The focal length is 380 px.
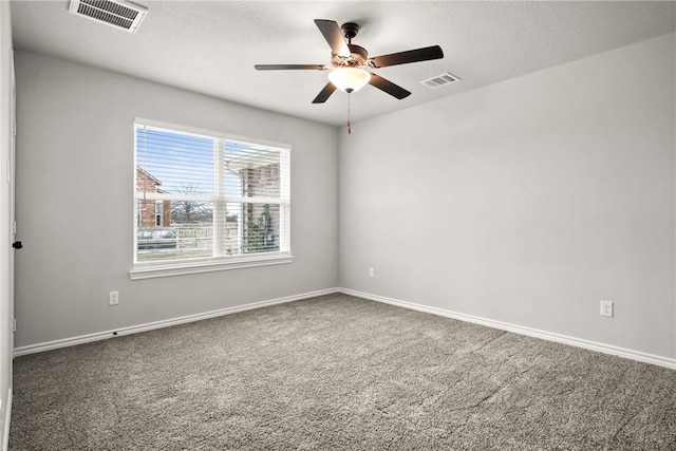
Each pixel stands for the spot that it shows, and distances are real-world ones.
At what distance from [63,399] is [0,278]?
3.69ft

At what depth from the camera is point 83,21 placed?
258cm

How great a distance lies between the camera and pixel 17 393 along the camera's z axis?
2348mm

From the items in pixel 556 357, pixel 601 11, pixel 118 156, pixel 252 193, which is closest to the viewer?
pixel 601 11

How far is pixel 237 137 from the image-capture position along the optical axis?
4.35 metres

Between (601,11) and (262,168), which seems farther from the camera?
(262,168)

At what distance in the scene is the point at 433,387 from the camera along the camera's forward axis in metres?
2.44

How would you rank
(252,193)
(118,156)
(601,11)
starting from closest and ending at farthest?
(601,11) → (118,156) → (252,193)

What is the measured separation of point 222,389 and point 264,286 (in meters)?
2.22

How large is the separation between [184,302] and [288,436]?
246cm

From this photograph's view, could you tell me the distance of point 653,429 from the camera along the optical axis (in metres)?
1.97

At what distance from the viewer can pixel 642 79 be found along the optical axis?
9.45ft

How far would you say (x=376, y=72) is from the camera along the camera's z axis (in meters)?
3.40

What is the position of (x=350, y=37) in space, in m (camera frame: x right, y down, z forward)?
(0.09, -1.34, 2.68)

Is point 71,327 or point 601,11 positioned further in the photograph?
point 71,327

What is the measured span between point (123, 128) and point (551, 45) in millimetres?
3756

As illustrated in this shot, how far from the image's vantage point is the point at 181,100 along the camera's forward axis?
3.88 meters

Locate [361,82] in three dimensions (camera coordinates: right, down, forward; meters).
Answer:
(0.17, -1.01, 2.67)

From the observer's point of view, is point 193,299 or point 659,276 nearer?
point 659,276

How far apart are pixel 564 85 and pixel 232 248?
146 inches

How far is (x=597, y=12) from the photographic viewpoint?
8.07 feet

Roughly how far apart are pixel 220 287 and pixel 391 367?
2263 mm

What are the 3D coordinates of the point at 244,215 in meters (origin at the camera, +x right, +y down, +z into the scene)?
(-1.13, -0.12, 4.55)
